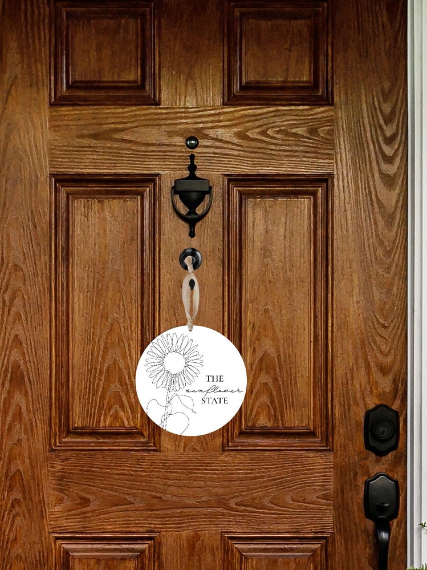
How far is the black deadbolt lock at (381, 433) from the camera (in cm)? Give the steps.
Edge pixels: (381, 403), (381, 456)
Physical size ≈ 11.3 cm
Apparent size = 456 − 403 = 53 px
Focal length ≈ 720 px
Distance = focal length × physical size ÷ apparent size = 720 × 11.3 ÷ 53 = 153.5 cm
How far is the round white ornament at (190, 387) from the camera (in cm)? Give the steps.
Edge pixels: (135, 380), (247, 380)
Physical size ≈ 24.0 cm
Apparent size = 247 − 135 = 112 px
Distance = focal length × physical size ÷ apparent size = 720 × 24.0 ÷ 112 = 154.3 cm
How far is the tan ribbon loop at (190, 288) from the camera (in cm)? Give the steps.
Edge pixels: (190, 256), (190, 331)
Physical size ≈ 16.1 cm
Apparent size = 331 − 256 = 75 px
Distance = focal length × physical size ÷ apparent size = 720 × 16.1 ÷ 75 = 154.6 cm
